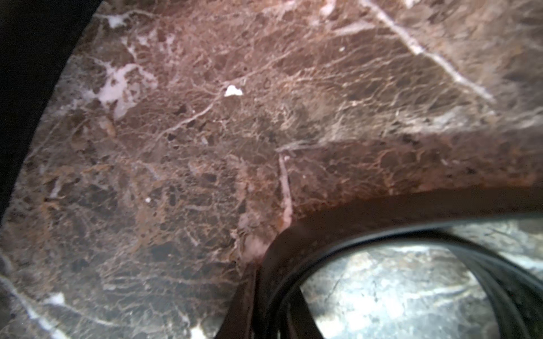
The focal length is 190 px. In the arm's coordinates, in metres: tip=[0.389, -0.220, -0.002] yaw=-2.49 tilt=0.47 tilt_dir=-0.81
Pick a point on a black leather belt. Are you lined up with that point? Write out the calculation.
Black leather belt: at (268, 310)
Where the gripper would land: (267, 272)
Gap right in the picture ≈ 0.002 m
Gap up in the picture ≈ 0.003 m
Picture right, in the arm's axes = (cos(yaw), sin(yaw)) = (cos(-2.49), sin(-2.49)) = (-0.795, -0.606)
Picture up, in the arm's axes = (-sin(yaw), cos(yaw)) = (0.606, -0.795)
Move = gap right × picture right + gap up × picture up = 0.002 × (-0.795, -0.606) + 0.003 × (0.606, -0.795) = (0.000, -0.004) m
Goal = tip + move = (0.389, -0.220) + (0.000, -0.004) = (0.389, -0.224) m
Distance to move = √(0.000² + (-0.004)²) = 0.004 m
Lined up (within 0.02 m)? 0.004 < 0.02, so yes
